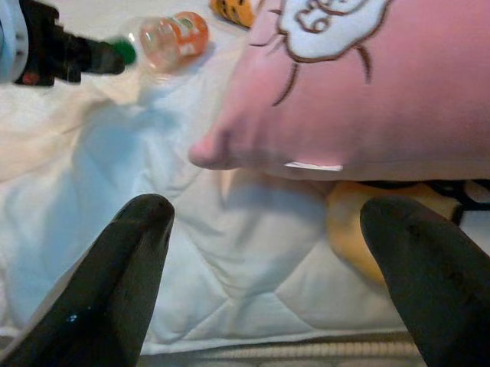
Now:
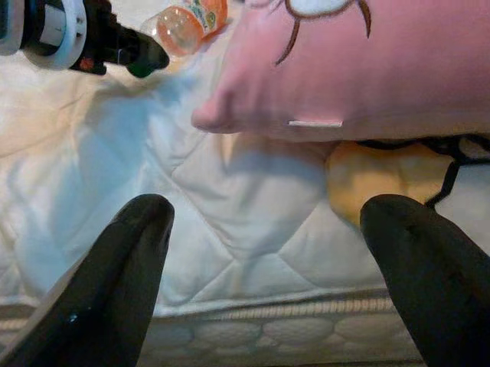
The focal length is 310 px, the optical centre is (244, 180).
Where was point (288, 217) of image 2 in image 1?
[286, 256]
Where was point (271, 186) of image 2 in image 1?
[269, 223]
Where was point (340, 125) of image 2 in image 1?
[339, 168]
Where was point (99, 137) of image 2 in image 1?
[98, 165]
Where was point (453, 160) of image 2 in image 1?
[458, 203]
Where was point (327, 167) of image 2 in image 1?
[327, 205]
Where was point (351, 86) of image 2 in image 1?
[350, 131]
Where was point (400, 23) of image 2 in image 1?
[400, 71]
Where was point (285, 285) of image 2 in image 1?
[281, 326]
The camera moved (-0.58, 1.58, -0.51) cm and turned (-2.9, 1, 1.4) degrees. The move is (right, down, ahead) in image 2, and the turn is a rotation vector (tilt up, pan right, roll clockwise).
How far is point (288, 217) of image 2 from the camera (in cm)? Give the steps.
Same point in image 1: (286, 256)
Lens distortion: small
Without the rotation = (286, 256) rotated by (2.9, -1, -1.4) degrees = (282, 238)
Shift in y = 238 - 217 = 21 px
Pixels from centre = 238 - 180 = 58 px
Depth = (focal length * move down - pixels from centre * move ahead) / shift = (310 * 1.58 - 58 * (-0.51)) / 21 = (489.8 - (-29.58)) / 21 = 519.38 / 21 = 24.7 cm
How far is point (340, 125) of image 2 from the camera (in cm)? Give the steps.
Same point in image 1: (339, 168)
Lens distortion: small
Without the rotation = (339, 168) rotated by (2.9, -1, -1.4) degrees = (333, 150)
Shift in y = 150 - 125 = 25 px
Pixels from centre = 150 - 180 = -30 px
Depth = (focal length * move down - pixels from centre * move ahead) / shift = (310 * 1.58 - (-30) * (-0.51)) / 25 = (489.8 - 15.3) / 25 = 474.5 / 25 = 19.0 cm
